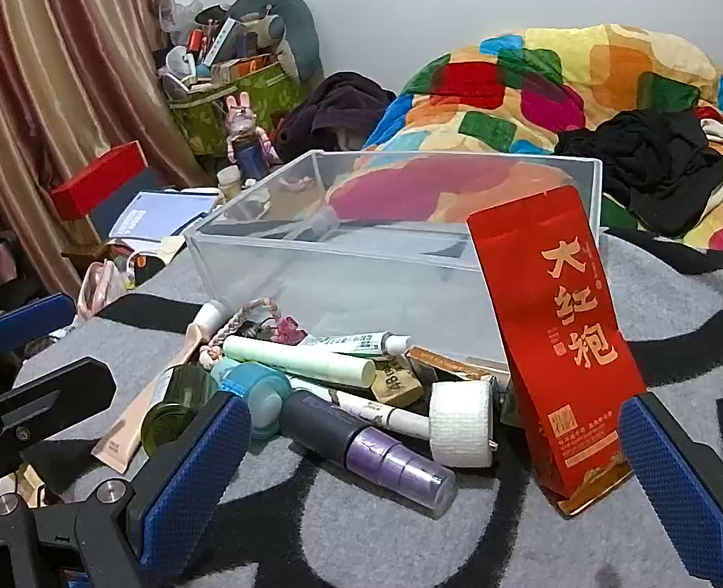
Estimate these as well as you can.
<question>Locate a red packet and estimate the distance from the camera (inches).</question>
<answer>563,329, 6.5 inches</answer>
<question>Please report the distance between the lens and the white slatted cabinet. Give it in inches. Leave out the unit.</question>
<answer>no white slatted cabinet in this image</answer>
